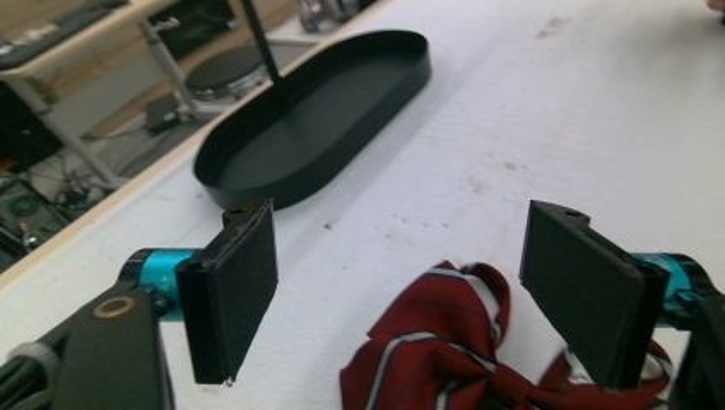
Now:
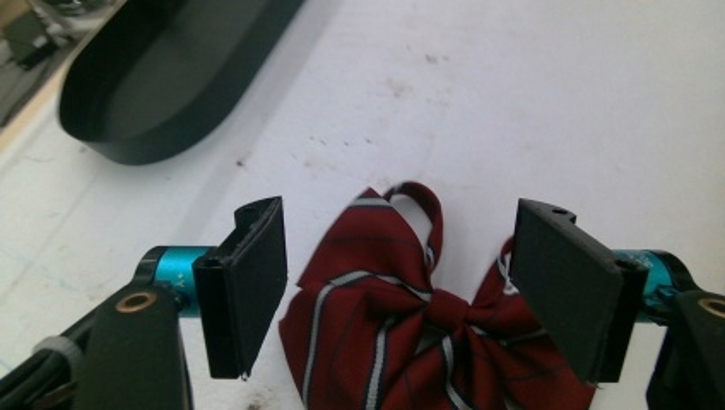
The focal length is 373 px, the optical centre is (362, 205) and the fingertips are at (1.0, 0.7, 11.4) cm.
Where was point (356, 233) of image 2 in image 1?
[428, 297]
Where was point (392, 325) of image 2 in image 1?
[454, 389]
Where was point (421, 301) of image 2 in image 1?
[485, 370]
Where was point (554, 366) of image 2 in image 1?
out of view
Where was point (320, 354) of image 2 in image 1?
[380, 403]
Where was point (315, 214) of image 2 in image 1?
[388, 280]
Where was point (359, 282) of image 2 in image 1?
[427, 341]
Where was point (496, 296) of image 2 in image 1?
[561, 382]
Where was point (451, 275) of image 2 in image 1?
[516, 357]
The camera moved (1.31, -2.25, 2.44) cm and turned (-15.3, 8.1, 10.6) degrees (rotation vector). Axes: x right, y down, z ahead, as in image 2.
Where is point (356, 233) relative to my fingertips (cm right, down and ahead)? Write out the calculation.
Same point in image 1: (428, 297)
Lens distortion: small
With the camera's turn undone = (428, 297) rotated by (15.3, -8.1, -10.6) degrees = (380, 187)
Shift in y = 187 − 233 = -46 px
Pixels from centre = 187 − 205 = -18 px
Depth = (focal length × move down − pixels from centre × move ahead) / shift = (373 × (-2.25) − (-18) × 2.44) / (-46) = (-839.25 − (-43.92)) / (-46) = -795.33 / (-46) = 17.3 cm
Right of the camera = (x − centre x) × depth / focal length = (356 − 362) × 17.3 / 373 = -0.3 cm
Down from the camera = (y − centre y) × depth / focal length = (233 − 205) × 17.3 / 373 = 1.3 cm
From the fingertips = (right, down, depth) − fingertips = (-0.3, 1.3, 17.3) − (1.0, 0.7, 11.4) = (-1.3, 0.6, 5.9) cm
Would the fingertips close on that exact spot? no
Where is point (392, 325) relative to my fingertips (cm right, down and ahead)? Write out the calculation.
Same point in image 1: (454, 389)
Lens distortion: small
With the camera's turn undone = (454, 389) rotated by (15.3, -8.1, -10.6) degrees = (414, 262)
Shift in y = 262 − 325 = -63 px
Pixels from centre = 262 − 205 = 57 px
Depth = (focal length × move down − pixels from centre × move ahead) / shift = (373 × (-2.25) − 57 × 2.44) / (-63) = (-839.25 − 139.08) / (-63) = -978.33 / (-63) = 15.5 cm
Right of the camera = (x − centre x) × depth / focal length = (392 − 362) × 15.5 / 373 = 1.2 cm
Down from the camera = (y − centre y) × depth / focal length = (325 − 205) × 15.5 / 373 = 5.0 cm
From the fingertips = (right, down, depth) − fingertips = (1.2, 5.0, 15.5) − (1.0, 0.7, 11.4) = (0.2, 4.3, 4.1) cm
Would the fingertips close on that exact spot? no
